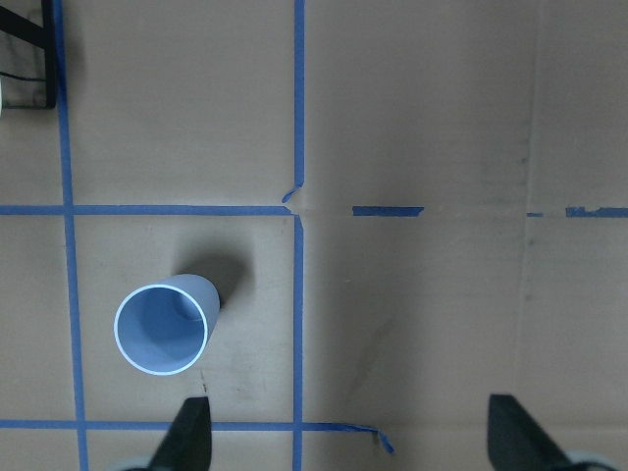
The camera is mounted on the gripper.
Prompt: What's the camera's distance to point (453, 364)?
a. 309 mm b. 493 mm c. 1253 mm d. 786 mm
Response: b

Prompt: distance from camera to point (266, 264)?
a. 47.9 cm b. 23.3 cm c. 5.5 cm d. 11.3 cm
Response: a

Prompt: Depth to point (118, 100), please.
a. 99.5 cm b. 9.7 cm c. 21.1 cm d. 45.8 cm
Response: d

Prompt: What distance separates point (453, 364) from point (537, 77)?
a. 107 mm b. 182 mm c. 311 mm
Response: c

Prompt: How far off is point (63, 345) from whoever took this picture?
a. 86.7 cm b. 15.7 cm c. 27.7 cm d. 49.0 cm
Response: d

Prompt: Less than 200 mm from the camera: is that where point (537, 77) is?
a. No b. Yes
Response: a

